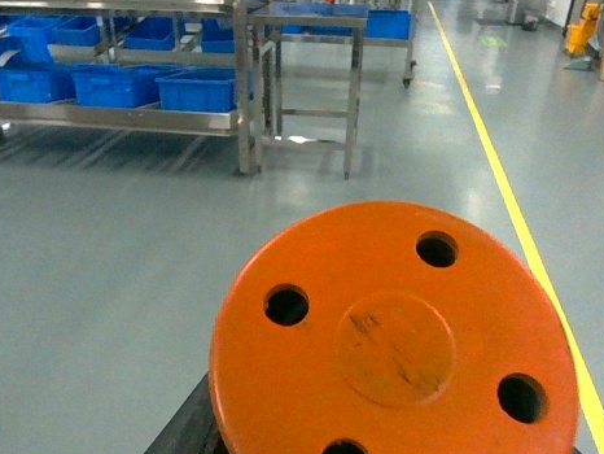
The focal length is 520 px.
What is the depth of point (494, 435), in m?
0.063
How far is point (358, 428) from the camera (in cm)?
6.3
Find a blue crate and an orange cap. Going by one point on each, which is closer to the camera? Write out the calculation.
Blue crate: at (183, 95), depth ~ 241.4 cm
Orange cap: at (393, 380), depth ~ 6.4 cm
Depths: 6.4 < 241.4
Answer: orange cap
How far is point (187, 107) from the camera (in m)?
2.436
